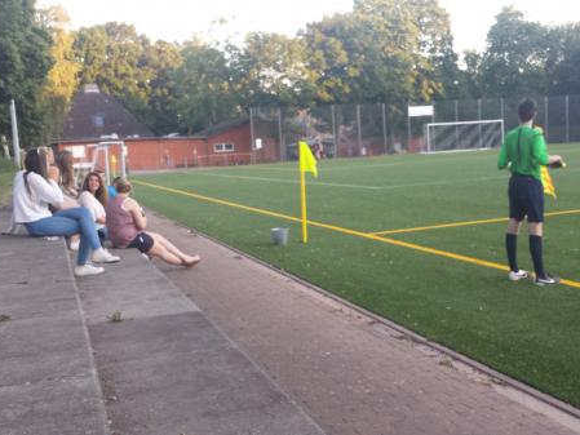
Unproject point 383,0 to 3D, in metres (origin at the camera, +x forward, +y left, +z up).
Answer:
(68.49, -9.30, 21.70)

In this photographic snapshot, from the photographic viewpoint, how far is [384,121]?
59.1m

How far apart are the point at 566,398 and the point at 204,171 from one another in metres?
42.6

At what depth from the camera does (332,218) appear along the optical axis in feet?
46.2

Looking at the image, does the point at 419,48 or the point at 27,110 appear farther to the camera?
the point at 419,48

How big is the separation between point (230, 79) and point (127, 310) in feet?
194

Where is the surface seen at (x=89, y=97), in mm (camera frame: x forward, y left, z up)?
(68927, 19936, 11969)

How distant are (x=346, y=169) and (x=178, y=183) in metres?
8.53

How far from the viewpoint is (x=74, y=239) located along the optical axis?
33.0 feet

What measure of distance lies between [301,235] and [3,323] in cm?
702

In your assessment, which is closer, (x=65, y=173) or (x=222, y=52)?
(x=65, y=173)

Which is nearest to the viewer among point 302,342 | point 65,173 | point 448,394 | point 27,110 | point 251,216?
point 448,394

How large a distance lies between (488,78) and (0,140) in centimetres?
4837

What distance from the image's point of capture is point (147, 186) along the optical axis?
3039 cm

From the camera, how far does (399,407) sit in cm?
434

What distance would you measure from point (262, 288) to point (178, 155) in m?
53.3

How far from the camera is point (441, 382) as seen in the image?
4727 millimetres

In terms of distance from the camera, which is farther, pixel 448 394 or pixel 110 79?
pixel 110 79

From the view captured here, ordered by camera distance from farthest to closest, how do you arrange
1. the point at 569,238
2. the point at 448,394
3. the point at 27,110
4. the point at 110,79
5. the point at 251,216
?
the point at 110,79
the point at 27,110
the point at 251,216
the point at 569,238
the point at 448,394

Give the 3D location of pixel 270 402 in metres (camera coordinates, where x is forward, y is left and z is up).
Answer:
(3.68, 0.10, -0.99)

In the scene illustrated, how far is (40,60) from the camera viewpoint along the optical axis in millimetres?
37296

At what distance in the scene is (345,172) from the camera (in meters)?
31.7

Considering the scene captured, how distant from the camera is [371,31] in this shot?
65.6m
